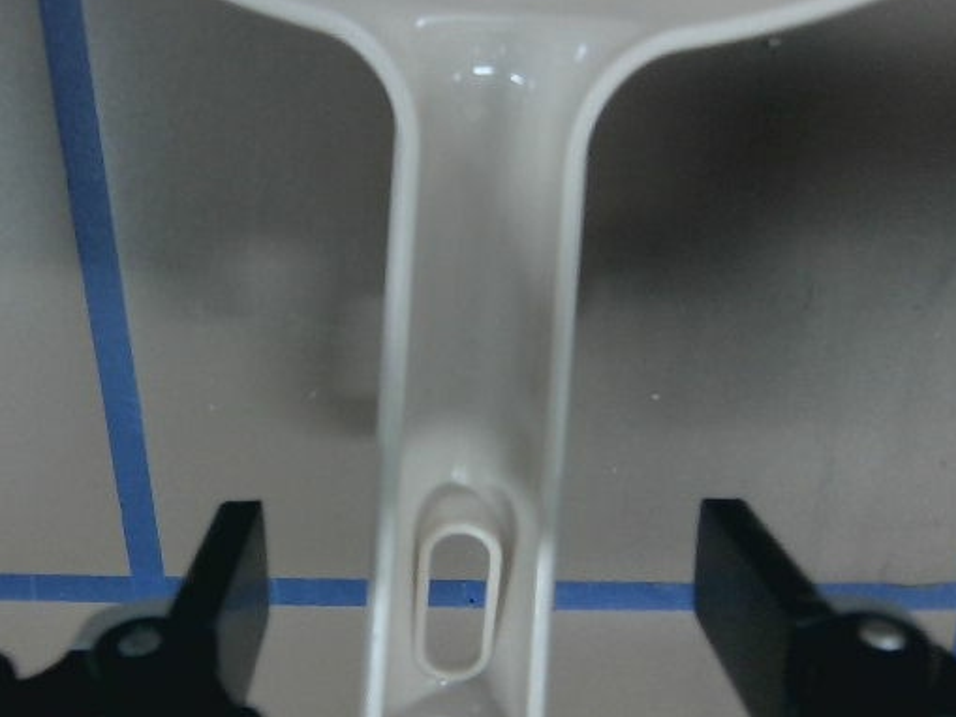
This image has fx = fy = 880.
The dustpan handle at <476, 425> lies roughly 1.0 in from the fingertips.
